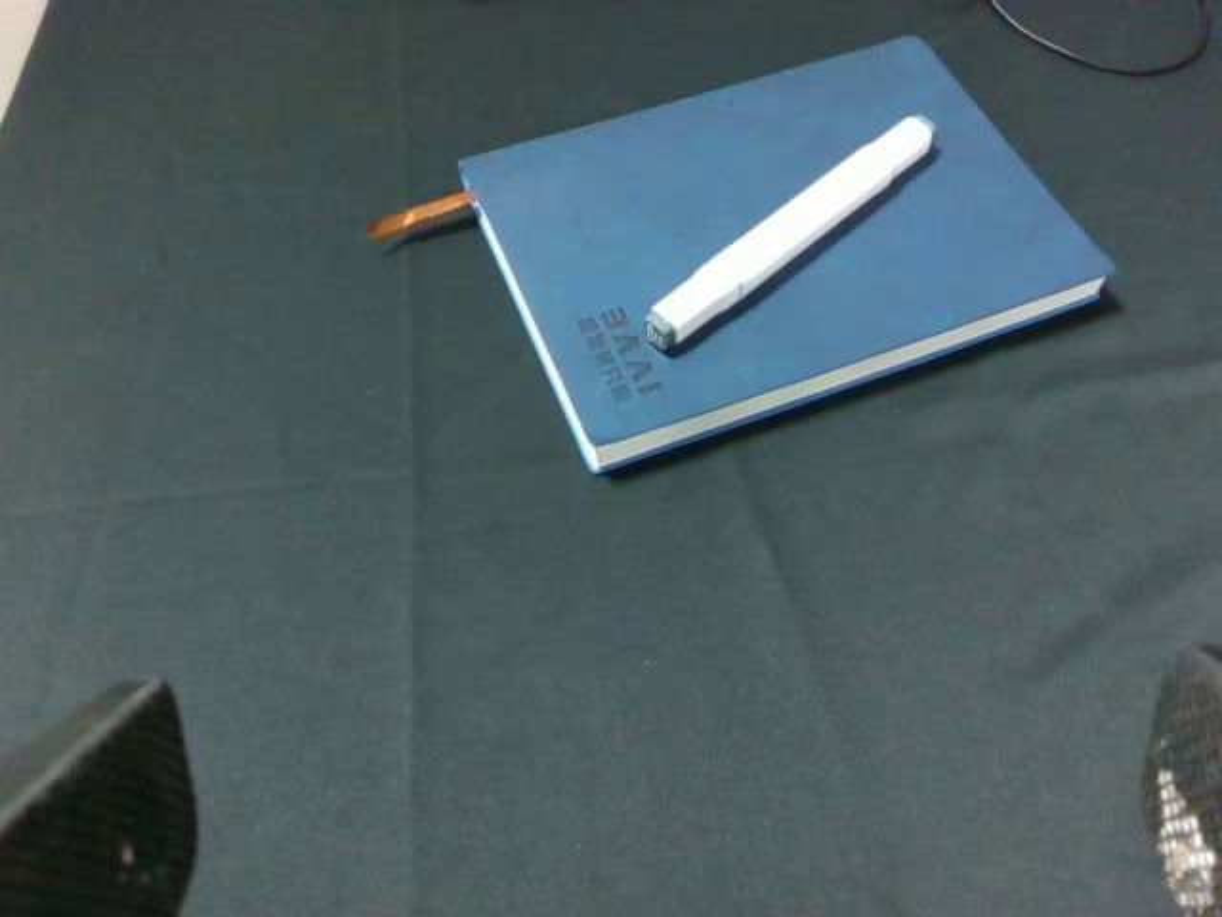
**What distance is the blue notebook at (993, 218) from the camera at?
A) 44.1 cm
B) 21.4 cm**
A

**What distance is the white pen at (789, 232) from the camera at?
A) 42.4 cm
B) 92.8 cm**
A

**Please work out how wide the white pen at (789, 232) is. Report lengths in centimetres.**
1.9 cm

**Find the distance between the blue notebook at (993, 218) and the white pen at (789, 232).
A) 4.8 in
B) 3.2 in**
B

